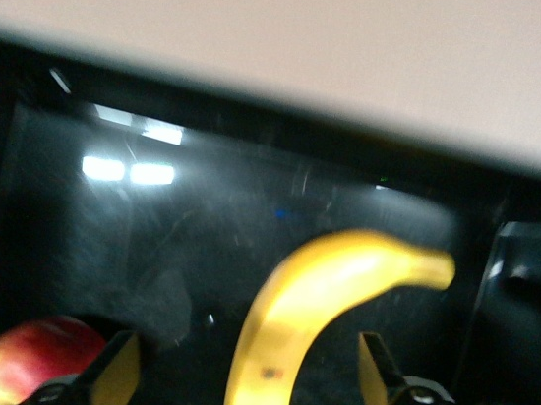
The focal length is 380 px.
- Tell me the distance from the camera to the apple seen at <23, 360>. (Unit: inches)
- 7.0 inches
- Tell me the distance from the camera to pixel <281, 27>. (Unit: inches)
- 9.1 inches
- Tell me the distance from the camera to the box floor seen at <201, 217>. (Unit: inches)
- 9.1 inches
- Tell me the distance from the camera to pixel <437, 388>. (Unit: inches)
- 8.6 inches
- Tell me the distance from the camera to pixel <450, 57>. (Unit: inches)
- 8.8 inches
